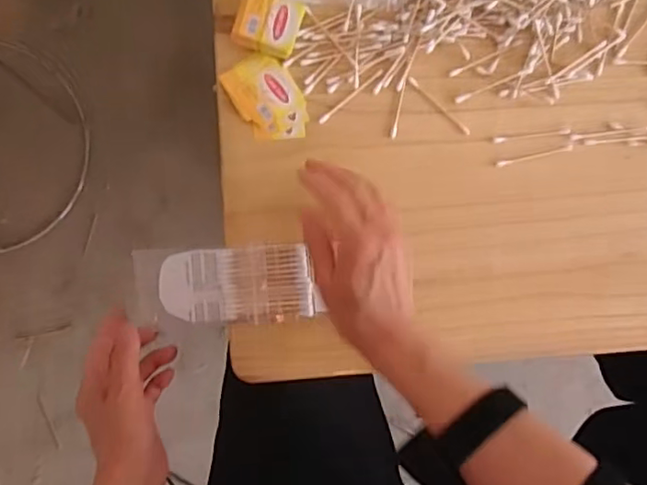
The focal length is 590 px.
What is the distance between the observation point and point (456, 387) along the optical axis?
0.373 metres

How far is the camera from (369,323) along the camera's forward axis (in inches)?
15.47

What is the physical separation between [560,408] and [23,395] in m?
0.886

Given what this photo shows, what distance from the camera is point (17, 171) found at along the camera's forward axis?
919 millimetres

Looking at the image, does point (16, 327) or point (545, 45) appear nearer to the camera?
point (545, 45)

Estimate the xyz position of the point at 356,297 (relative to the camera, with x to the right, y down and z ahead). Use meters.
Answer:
(0.022, 0.037, 0.396)

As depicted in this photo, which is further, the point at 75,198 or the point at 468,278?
the point at 75,198

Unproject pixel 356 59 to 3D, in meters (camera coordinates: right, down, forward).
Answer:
(0.028, -0.153, 0.496)

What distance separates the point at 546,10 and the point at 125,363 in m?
0.446

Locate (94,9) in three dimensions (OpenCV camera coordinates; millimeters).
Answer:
(-361, -366, 929)

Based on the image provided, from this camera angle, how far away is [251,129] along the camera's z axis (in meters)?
0.487

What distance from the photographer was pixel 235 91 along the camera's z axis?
1.578 feet

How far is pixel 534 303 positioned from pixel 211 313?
27.6 centimetres

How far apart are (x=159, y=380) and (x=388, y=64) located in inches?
12.96

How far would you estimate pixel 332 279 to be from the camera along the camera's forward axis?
1.336ft

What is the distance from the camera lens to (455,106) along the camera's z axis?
1.667 feet

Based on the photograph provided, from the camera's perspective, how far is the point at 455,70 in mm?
509

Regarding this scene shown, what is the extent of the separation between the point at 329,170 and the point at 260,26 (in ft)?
0.428

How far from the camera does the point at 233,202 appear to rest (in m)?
0.483

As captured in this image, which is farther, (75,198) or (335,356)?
(75,198)

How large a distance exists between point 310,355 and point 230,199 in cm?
14.4
